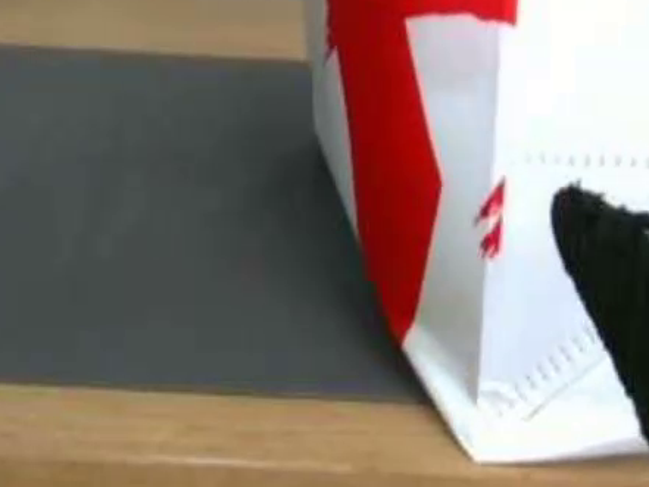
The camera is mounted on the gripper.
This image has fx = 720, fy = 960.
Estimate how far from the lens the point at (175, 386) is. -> 300 mm.
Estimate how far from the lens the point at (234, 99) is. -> 576 mm.
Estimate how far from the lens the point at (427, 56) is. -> 263 mm.
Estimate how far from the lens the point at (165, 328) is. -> 327 mm.
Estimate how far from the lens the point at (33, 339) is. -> 305 mm.
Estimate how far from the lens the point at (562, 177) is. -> 258 mm.
